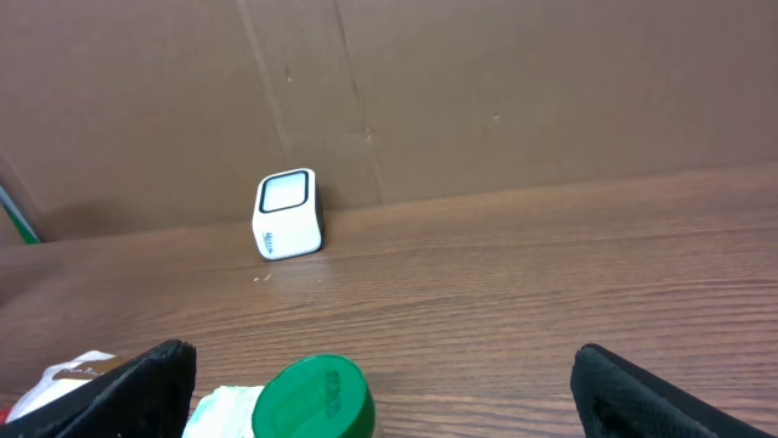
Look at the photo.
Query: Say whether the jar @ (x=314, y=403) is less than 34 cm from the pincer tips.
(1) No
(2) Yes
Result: (2) Yes
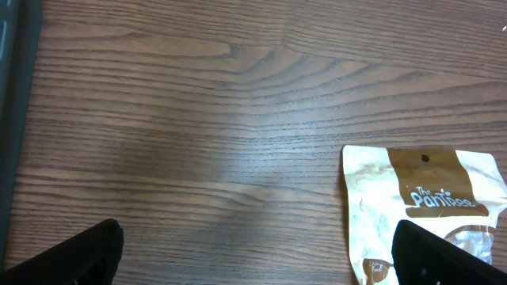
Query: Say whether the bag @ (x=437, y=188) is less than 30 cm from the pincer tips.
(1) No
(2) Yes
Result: (2) Yes
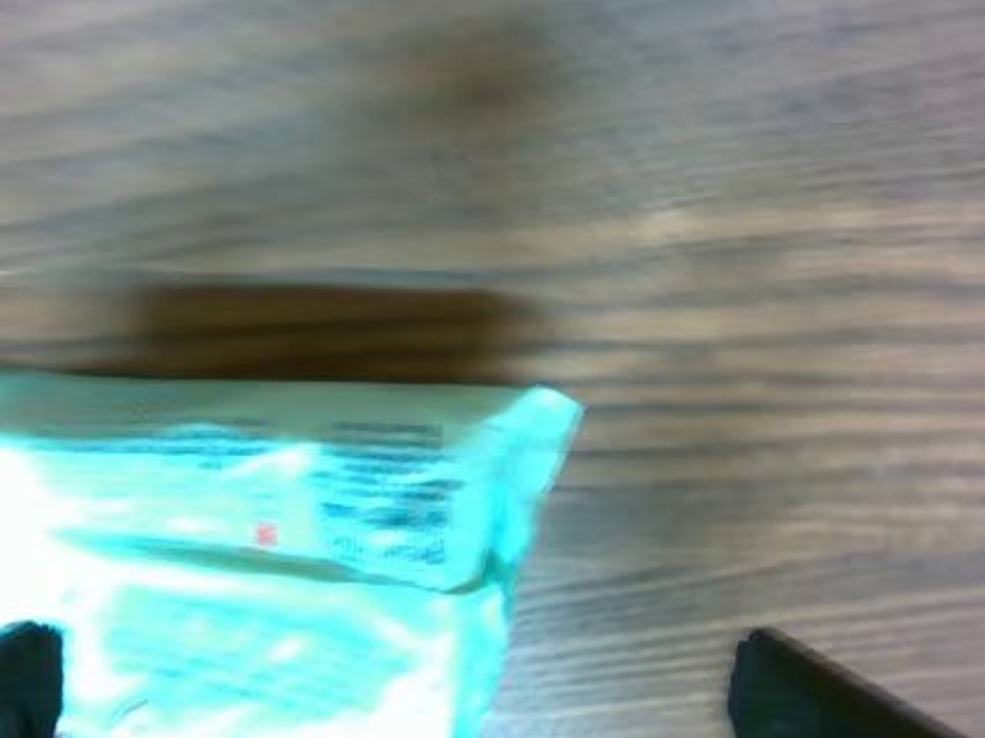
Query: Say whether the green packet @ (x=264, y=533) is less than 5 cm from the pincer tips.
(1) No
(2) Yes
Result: (2) Yes
